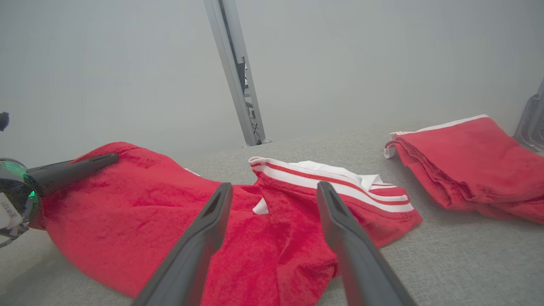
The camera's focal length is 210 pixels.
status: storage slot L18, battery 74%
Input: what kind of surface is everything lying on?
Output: it's all on a plain grey surface that looks like fabric.
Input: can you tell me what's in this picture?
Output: a robot gripper's view of a spread-out red item with white stripes, a folded red one to the right, and another robot arm's gripper at the left.
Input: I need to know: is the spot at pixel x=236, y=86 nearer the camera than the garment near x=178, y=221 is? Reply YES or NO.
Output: NO
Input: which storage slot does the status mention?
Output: it says storage slot L18.
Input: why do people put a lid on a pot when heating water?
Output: it keeps the heat in so the water boils faster.
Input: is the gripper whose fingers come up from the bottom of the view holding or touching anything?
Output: doesn't look like it's gripping anything, though it's right over the cloth
